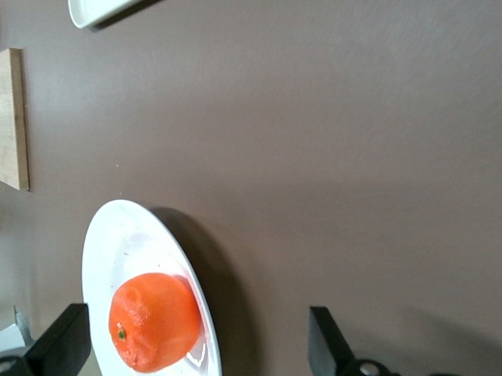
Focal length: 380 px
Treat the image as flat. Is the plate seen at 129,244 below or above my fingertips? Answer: The plate seen at 129,244 appears above the fingertips in the image.
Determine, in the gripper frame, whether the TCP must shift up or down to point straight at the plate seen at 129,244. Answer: To aim directly at the plate seen at 129,244, the end effector must shift, in its own frame, down.
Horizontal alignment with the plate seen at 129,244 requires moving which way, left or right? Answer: Left, no doubt.
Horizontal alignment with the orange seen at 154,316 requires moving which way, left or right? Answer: Left, no doubt.
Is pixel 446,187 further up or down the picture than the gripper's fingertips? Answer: In the picture, pixel 446,187 appears further up.
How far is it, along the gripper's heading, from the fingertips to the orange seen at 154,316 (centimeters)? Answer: Estimated 10.2 cm.
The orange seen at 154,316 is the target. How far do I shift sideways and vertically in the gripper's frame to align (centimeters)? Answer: It's 4.1 cm left and 5.3 cm down in the gripper's frame.
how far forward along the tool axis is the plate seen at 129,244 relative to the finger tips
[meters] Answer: Around 0.200 m forward.
